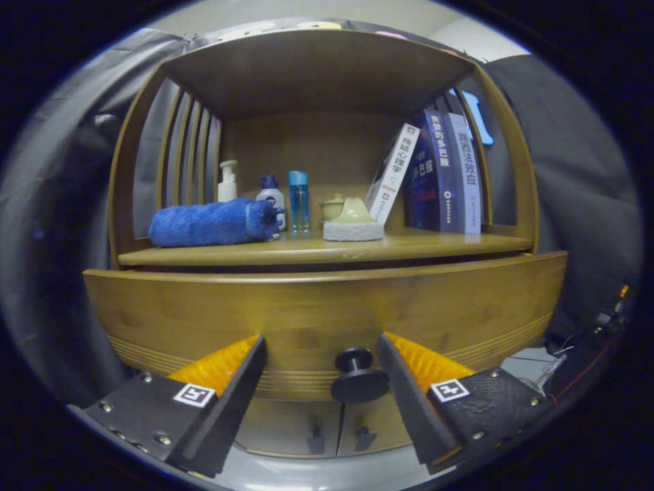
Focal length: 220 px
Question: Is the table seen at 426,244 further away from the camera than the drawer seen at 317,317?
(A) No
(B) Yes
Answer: B

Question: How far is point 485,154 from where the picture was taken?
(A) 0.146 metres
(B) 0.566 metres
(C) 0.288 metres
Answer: C

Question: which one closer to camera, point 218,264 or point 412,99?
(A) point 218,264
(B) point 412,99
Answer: A

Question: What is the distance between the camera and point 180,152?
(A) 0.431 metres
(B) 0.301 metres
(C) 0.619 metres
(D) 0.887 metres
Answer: B

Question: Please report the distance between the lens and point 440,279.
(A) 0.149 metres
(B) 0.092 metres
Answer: A

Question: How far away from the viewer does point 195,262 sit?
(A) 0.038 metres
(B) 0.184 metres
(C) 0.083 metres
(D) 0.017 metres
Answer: B

